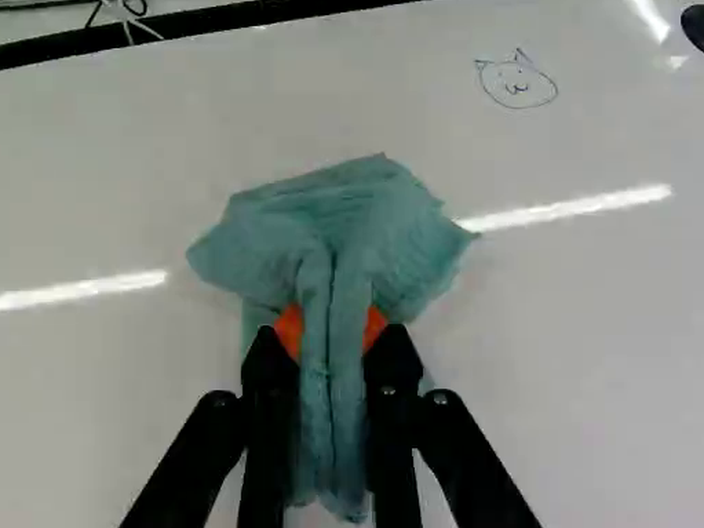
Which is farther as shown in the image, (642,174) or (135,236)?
(642,174)

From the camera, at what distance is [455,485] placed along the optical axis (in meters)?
0.11

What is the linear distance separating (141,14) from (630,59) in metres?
0.45

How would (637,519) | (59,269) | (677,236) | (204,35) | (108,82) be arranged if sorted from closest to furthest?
(637,519)
(59,269)
(677,236)
(108,82)
(204,35)

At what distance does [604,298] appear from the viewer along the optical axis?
22.9 cm

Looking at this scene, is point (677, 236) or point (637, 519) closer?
point (637, 519)

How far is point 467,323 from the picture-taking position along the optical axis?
0.713 feet

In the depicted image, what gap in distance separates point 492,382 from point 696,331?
145mm

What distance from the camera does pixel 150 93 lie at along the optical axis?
0.881 feet

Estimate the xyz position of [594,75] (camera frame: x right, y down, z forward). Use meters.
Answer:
(0.213, -0.167, 0.298)

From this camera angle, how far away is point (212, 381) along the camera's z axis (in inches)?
7.71

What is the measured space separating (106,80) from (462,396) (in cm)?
37.6

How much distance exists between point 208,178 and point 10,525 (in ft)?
0.78

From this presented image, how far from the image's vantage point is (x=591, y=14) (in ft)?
1.06

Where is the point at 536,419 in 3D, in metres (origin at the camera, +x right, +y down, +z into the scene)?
(0.108, 0.091, 0.200)

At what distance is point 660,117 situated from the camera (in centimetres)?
28.6

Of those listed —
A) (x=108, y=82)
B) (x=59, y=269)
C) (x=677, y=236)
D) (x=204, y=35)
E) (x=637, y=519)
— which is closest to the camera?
(x=637, y=519)

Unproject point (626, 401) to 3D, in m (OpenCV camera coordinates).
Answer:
(0.165, 0.083, 0.208)

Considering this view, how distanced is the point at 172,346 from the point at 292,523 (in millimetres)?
122

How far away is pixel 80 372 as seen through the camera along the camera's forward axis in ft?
0.63

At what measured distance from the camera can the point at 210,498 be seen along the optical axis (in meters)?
0.11

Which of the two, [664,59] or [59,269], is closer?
[59,269]

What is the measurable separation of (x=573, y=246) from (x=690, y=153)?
14.4 cm
